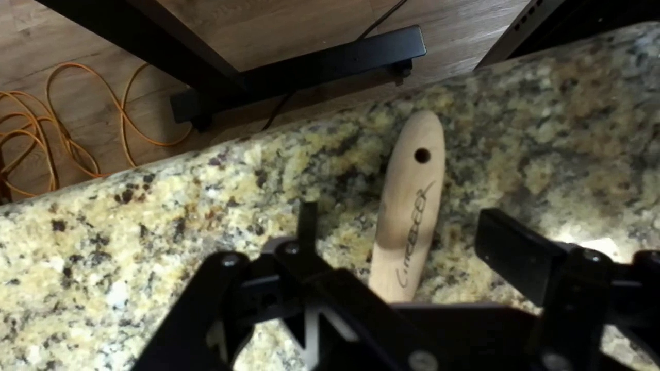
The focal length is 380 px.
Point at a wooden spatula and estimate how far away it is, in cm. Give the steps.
Position in the image: (415, 166)
Endpoints: (381, 201), (438, 211)
Span in pixels = √((438 - 381)² + (211 - 201)²) = 58 px
Real span ≈ 2.4 cm
Depth = focal length · real span / span in pixels = 380 · 2.4 / 58 = 15.7 cm
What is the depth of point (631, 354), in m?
0.107
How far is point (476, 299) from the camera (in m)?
0.162
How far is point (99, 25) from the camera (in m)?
0.503
